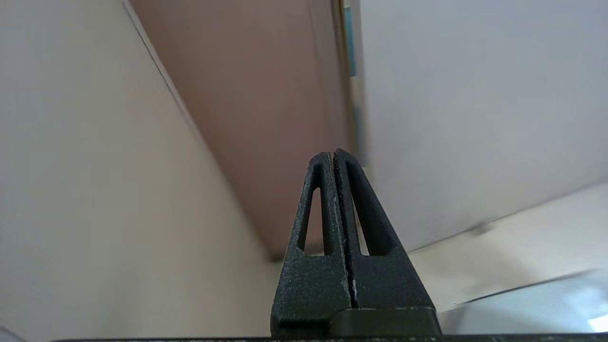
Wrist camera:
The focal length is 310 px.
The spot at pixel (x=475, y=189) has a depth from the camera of 771 mm.
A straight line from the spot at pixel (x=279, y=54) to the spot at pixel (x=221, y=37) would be 104 mm long.
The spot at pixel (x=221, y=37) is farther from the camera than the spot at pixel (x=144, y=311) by 256 mm.
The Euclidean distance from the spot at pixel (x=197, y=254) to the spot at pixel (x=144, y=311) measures 144 mm.
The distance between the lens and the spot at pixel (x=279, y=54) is 564 mm.
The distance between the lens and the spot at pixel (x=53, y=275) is 194 mm.
